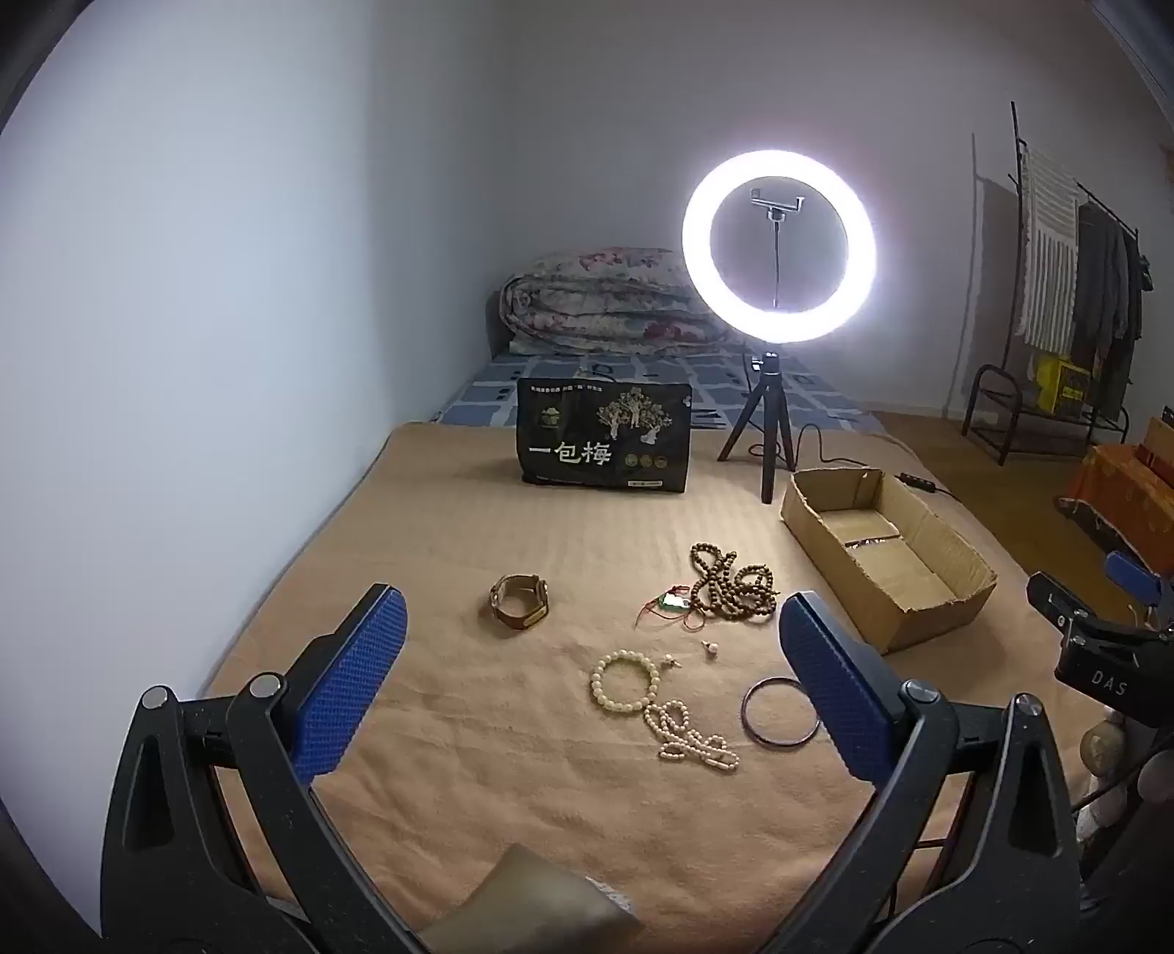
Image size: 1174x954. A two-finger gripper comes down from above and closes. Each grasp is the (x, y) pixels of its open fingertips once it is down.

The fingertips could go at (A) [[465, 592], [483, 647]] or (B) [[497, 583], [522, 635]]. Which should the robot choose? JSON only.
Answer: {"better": "B", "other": "misses"}

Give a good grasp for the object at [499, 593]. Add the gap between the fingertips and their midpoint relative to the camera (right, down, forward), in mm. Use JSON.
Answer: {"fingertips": [[481, 610], [558, 600]], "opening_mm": 75, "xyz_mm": [-67, 138, 418]}

